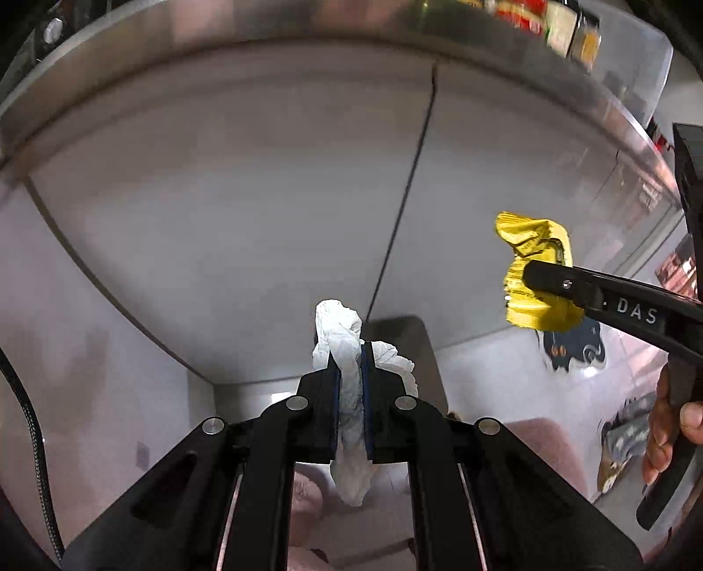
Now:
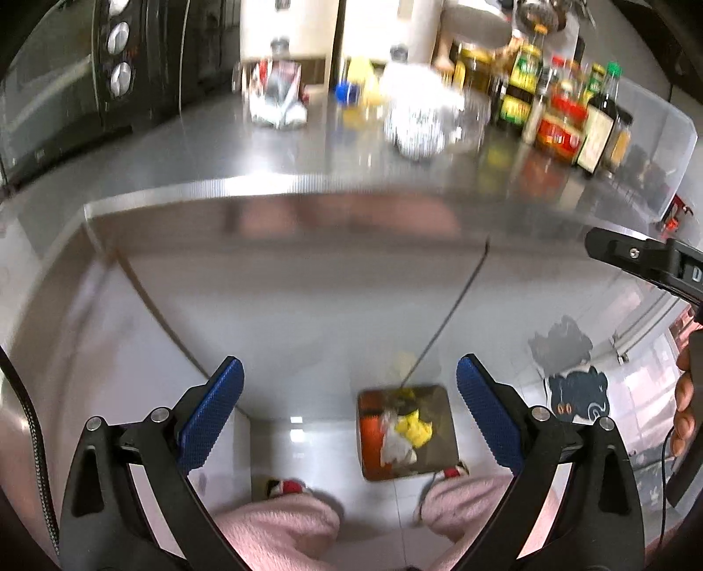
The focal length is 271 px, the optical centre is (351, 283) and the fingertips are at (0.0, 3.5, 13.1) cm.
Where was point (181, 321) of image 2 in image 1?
[95, 253]
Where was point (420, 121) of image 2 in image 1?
out of view
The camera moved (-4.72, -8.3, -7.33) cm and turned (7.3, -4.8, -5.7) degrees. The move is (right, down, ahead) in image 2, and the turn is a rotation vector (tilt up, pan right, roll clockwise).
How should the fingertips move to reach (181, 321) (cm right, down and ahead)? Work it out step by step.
In image 1: (95, 253)
Lens distortion: too large to triangulate
Estimated depth ≈ 28.1 cm
Right of the camera ≈ -20.7 cm
Down from the camera ≈ 4.7 cm
From the fingertips = (right, down, depth) - fingertips = (-20.7, 4.7, 28.1) - (0.0, 3.5, 13.1) = (-20.7, 1.2, 15.0) cm
If I closed now, would that point be between the fingertips? no
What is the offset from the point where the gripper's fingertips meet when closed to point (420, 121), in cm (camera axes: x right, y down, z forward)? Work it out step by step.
In image 1: out of view, so can't triangulate
Estimated depth ≈ 18.5 cm
Right of the camera ≈ 5.5 cm
Down from the camera ≈ -12.9 cm
From the fingertips = (right, down, depth) - fingertips = (5.5, -12.9, 18.5) - (0.0, 3.5, 13.1) = (5.5, -16.4, 5.4) cm
If I closed now, would that point be between the fingertips? no
